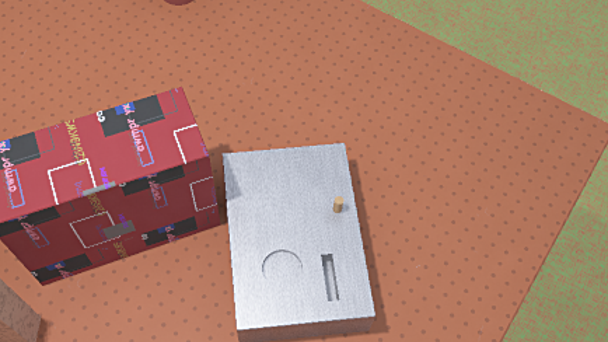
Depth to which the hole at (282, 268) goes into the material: 0.5 cm
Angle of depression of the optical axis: 60°
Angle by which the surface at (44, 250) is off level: 90°
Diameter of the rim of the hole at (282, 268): 3.2 cm
